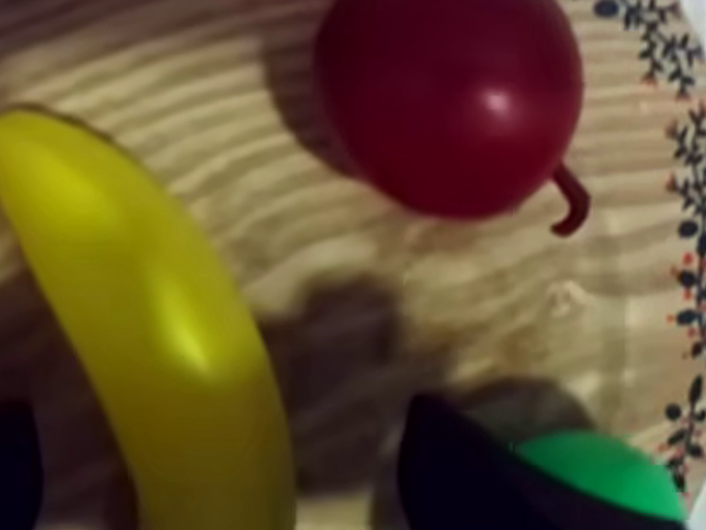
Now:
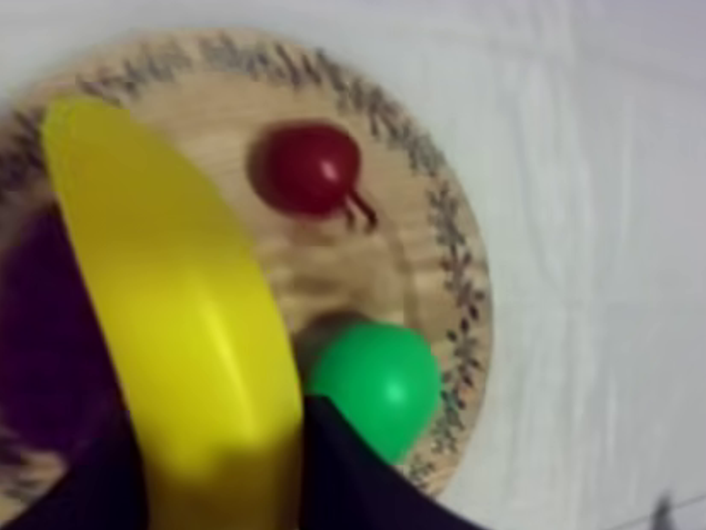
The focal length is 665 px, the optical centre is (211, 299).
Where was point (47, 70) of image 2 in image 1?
out of view
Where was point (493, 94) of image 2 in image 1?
out of view
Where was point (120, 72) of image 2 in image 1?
out of view
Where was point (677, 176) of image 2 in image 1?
out of view
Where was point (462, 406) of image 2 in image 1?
hidden
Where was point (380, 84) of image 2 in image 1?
out of view
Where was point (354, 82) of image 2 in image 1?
out of view
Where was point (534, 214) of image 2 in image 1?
out of view
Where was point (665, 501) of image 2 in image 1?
out of view
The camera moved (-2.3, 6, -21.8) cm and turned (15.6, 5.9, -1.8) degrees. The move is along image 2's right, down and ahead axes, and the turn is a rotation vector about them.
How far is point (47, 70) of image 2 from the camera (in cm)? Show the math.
Match in image 1: out of view, so can't triangulate
Estimated depth ≈ 33.8 cm
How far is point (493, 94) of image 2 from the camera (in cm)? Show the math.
Match in image 1: out of view, so can't triangulate
Estimated depth ≈ 39.4 cm
